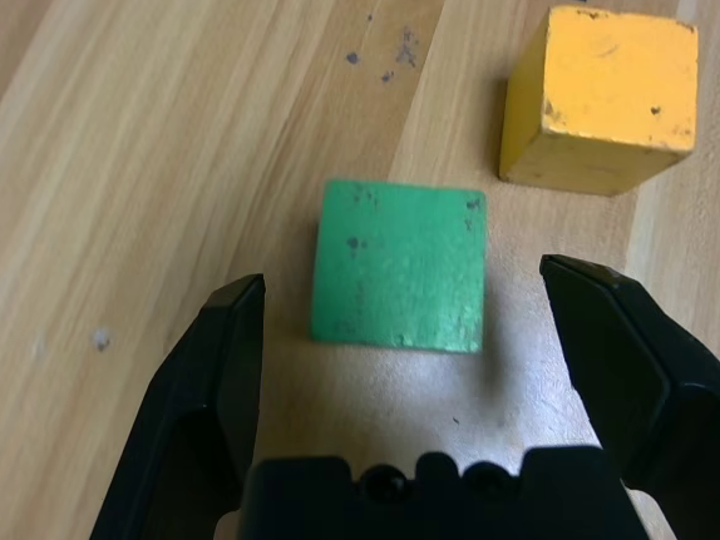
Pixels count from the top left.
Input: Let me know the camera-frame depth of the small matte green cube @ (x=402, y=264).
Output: 12.1 cm
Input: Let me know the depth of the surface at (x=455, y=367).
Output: 15.4 cm
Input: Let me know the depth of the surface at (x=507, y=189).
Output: 16.5 cm
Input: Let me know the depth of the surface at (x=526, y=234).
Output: 16.2 cm
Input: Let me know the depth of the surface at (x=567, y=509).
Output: 5.7 cm
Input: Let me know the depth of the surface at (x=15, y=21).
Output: 17.2 cm
